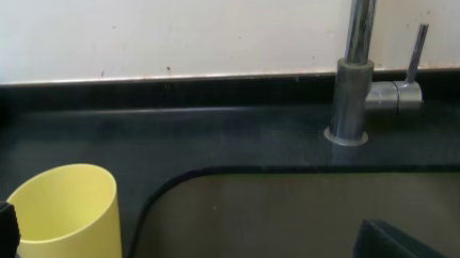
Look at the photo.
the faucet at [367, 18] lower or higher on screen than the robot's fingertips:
higher
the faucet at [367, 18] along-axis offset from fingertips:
27.6cm
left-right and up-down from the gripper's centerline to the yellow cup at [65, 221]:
left: 9.5cm and down: 13.1cm
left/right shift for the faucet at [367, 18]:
right: 17.5cm
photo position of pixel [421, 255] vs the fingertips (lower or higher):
lower
